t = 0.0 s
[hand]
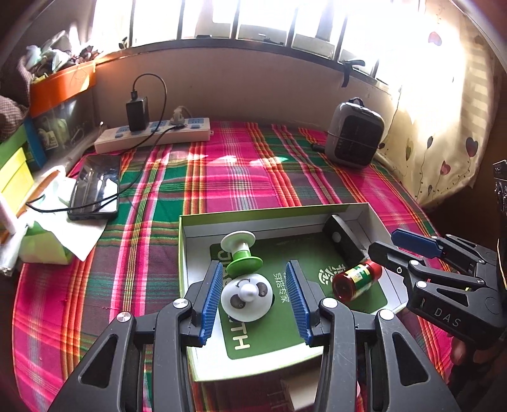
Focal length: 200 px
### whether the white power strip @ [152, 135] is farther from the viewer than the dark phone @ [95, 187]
Yes

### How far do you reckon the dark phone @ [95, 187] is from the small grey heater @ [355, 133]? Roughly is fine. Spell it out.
Four hundred fifty-one millimetres

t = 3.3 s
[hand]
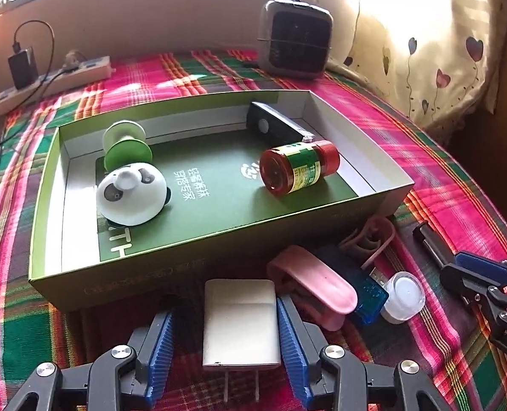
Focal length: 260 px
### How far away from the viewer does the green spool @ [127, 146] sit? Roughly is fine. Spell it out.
One hundred fifty-three millimetres

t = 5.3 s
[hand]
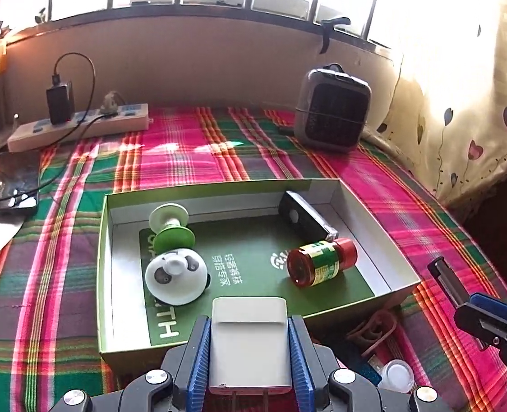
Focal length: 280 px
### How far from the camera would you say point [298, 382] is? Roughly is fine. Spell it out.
Seventy-eight millimetres

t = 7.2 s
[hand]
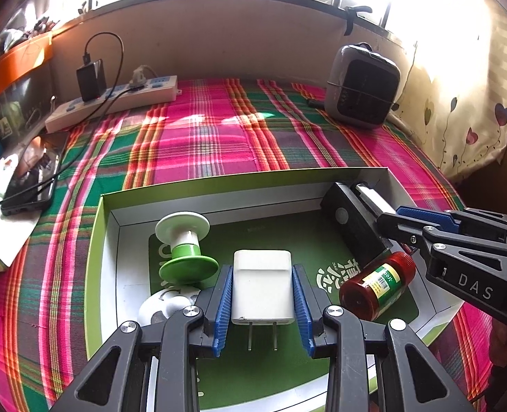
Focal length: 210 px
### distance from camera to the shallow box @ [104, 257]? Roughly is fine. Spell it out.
One hundred four millimetres

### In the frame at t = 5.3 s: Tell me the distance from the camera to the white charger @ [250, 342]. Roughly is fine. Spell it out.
Ninety-six millimetres

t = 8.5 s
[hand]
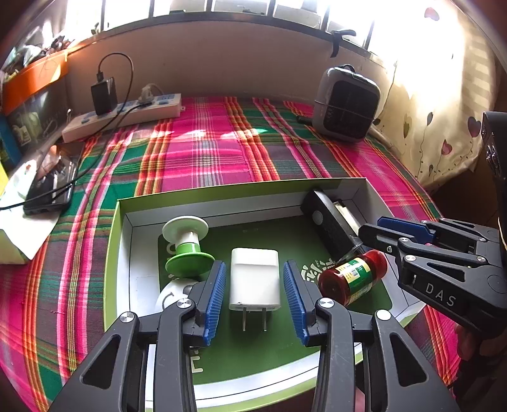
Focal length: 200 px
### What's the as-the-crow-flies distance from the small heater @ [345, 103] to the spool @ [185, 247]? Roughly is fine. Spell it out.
Three hundred twenty millimetres

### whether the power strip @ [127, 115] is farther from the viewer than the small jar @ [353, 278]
Yes

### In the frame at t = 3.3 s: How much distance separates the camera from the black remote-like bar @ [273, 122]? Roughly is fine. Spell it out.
Two hundred nine millimetres

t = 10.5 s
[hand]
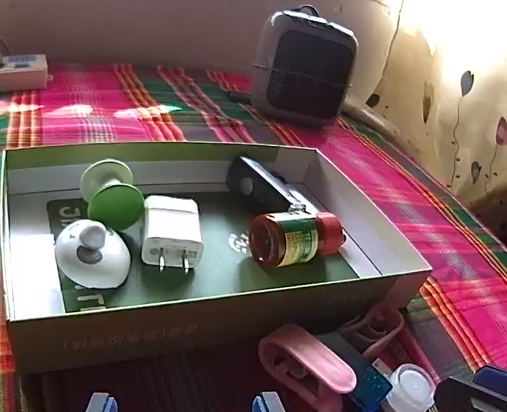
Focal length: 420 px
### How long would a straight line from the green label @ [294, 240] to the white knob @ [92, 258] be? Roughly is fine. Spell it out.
One hundred twelve millimetres

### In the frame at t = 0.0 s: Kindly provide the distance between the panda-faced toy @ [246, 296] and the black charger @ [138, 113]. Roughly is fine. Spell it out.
Three hundred seventy-two millimetres

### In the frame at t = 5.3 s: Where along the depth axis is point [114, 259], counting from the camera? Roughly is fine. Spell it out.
Two hundred three millimetres

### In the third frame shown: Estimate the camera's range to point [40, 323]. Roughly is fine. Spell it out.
One hundred forty-five millimetres

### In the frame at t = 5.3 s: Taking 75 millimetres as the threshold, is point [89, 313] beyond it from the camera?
Yes

